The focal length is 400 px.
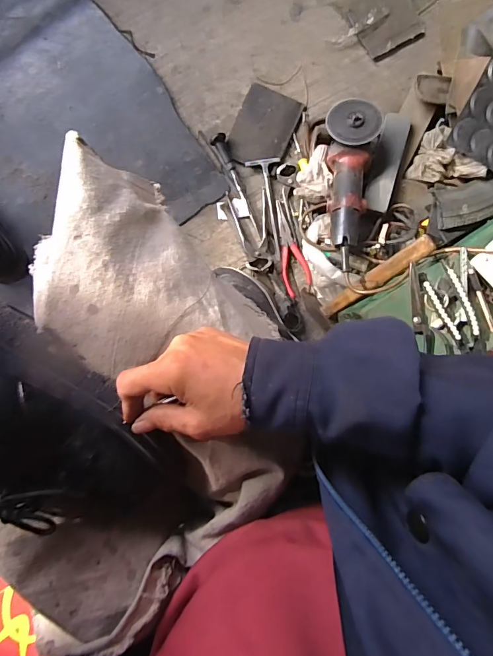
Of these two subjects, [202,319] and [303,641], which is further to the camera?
[202,319]

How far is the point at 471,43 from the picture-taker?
27.01 inches

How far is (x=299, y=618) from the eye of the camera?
8.90 inches

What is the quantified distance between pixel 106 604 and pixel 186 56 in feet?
2.745

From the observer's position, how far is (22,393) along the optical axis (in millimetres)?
304

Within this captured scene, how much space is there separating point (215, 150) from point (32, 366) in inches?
22.02

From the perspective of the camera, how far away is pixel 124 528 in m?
0.372

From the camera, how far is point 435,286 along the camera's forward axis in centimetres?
61.0

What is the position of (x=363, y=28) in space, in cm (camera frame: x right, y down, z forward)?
(21.1, -54.4, 71.6)

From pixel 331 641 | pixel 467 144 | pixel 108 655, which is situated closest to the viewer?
pixel 331 641

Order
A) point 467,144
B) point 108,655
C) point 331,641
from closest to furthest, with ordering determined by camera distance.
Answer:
1. point 331,641
2. point 108,655
3. point 467,144

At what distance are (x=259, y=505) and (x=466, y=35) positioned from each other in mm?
836

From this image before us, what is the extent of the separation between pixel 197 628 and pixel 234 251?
592 mm

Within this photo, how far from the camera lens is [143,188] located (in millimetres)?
482

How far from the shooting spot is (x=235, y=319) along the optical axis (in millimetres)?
399

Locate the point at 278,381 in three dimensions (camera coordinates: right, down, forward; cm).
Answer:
(2.3, 3.9, 28.5)

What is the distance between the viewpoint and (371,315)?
0.628 metres

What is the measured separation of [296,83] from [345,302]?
421mm

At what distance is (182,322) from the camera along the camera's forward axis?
35.5 centimetres

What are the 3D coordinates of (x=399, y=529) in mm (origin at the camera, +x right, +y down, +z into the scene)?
(110, 145, 283)

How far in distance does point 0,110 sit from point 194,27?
0.379 metres

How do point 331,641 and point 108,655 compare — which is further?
point 108,655

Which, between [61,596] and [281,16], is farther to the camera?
[281,16]
